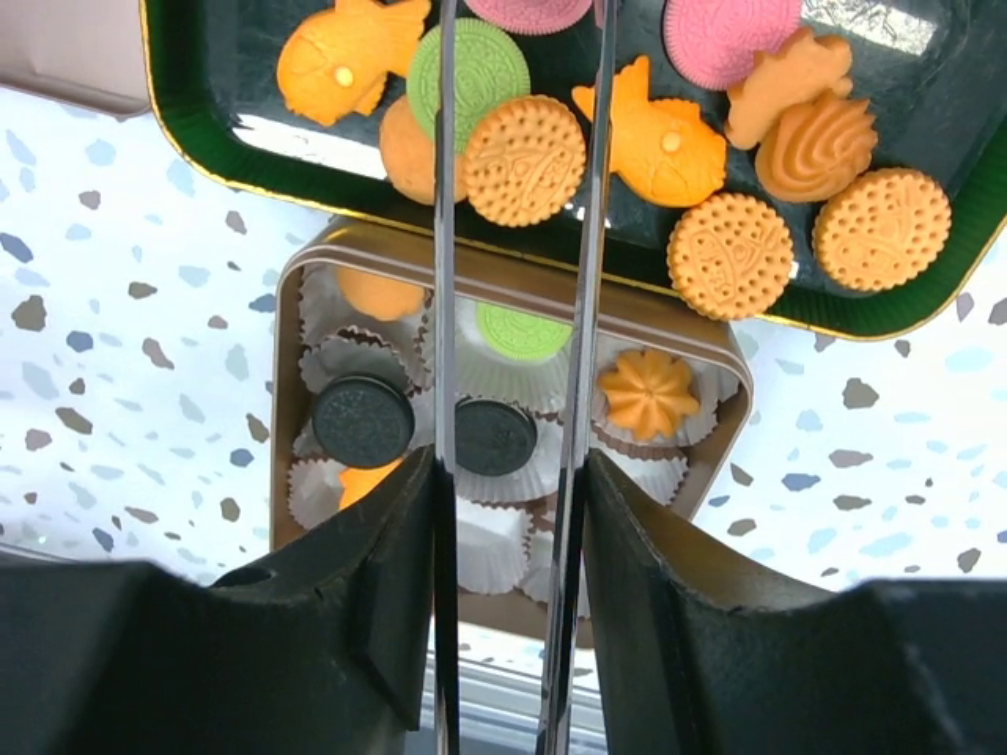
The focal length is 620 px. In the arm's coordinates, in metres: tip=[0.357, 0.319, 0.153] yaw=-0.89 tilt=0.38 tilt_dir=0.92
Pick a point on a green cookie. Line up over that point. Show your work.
Green cookie: at (491, 69)
Going straight down, the gripper lands at: (544, 273)
Offset right in the picture ≈ -0.018 m
Offset up in the picture ≈ 0.081 m
Picture right, in the arm's axes = (cos(yaw), sin(yaw)) = (cos(-0.89), sin(-0.89)) = (0.629, -0.777)
Picture up, in the arm's axes = (-sin(yaw), cos(yaw)) = (0.777, 0.629)
Move = offset right × picture right + offset up × picture up = -0.018 × (0.629, -0.777) + 0.081 × (0.777, 0.629) = (0.052, 0.065) m
Target = tip + move = (0.357, 0.319) + (0.052, 0.065) = (0.409, 0.384) m
Length of the move = √(0.052² + 0.065²) = 0.083 m
Lined up to begin with (within 0.02 m)? 0.083 ≥ 0.02, so no
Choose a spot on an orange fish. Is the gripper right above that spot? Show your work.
Orange fish: at (669, 156)
Going straight down, the gripper lands at: (544, 273)
Offset right in the picture ≈ 0.046 m
Offset up in the picture ≈ 0.053 m
Picture right, in the arm's axes = (cos(yaw), sin(yaw)) = (cos(-0.89), sin(-0.89)) = (0.629, -0.777)
Picture up, in the arm's axes = (-sin(yaw), cos(yaw)) = (0.777, 0.629)
Move = offset right × picture right + offset up × picture up = 0.046 × (0.629, -0.777) + 0.053 × (0.777, 0.629) = (0.070, -0.002) m
Target = tip + move = (0.357, 0.319) + (0.070, -0.002) = (0.427, 0.317) m
Length of the move = √(0.070² + (-0.002)²) = 0.070 m
Lined up (within 0.02 m)? 0.070 ≥ 0.02, so no
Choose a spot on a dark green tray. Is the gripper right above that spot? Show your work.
Dark green tray: at (929, 55)
Going straight down, the gripper lands at: (544, 273)
Offset right in the picture ≈ 0.132 m
Offset up in the picture ≈ 0.086 m
Picture right, in the arm's axes = (cos(yaw), sin(yaw)) = (cos(-0.89), sin(-0.89)) = (0.629, -0.777)
Picture up, in the arm's axes = (-sin(yaw), cos(yaw)) = (0.777, 0.629)
Move = offset right × picture right + offset up × picture up = 0.132 × (0.629, -0.777) + 0.086 × (0.777, 0.629) = (0.150, -0.048) m
Target = tip + move = (0.357, 0.319) + (0.150, -0.048) = (0.507, 0.271) m
Length of the move = √(0.150² + (-0.048)²) = 0.157 m
Lined up (within 0.02 m)? 0.157 ≥ 0.02, so no
